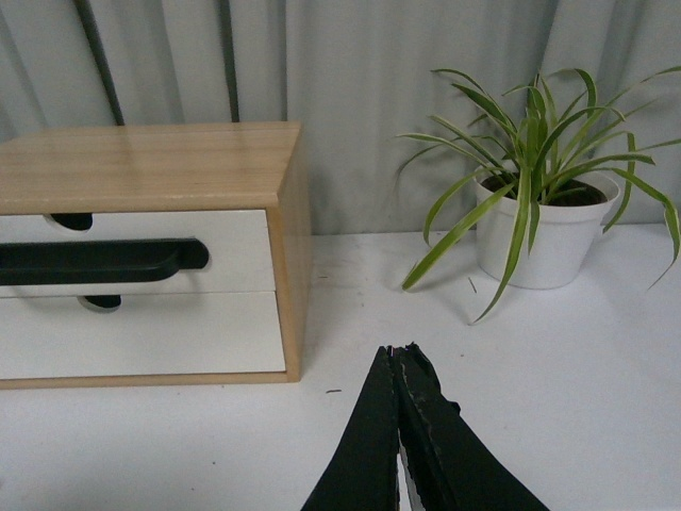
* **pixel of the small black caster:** not in the image
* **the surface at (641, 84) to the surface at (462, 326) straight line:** 409 mm
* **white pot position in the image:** (543, 240)
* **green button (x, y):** no green button in view
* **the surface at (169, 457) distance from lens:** 371 mm
